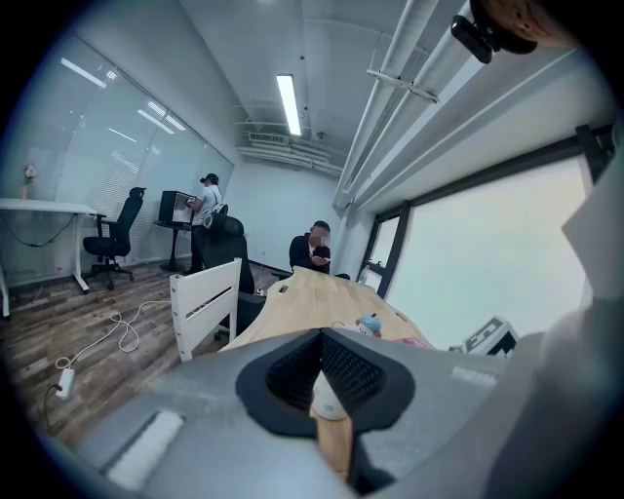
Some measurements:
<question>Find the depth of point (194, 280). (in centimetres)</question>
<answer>About 33.1 centimetres.</answer>
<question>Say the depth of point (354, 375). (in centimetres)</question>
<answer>About 6.3 centimetres.</answer>
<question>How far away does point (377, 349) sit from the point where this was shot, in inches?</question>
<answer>About 2.7 inches.</answer>
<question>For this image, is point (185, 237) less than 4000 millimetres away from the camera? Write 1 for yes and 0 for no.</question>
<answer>1</answer>
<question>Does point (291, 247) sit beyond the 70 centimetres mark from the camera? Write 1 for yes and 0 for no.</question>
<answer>1</answer>
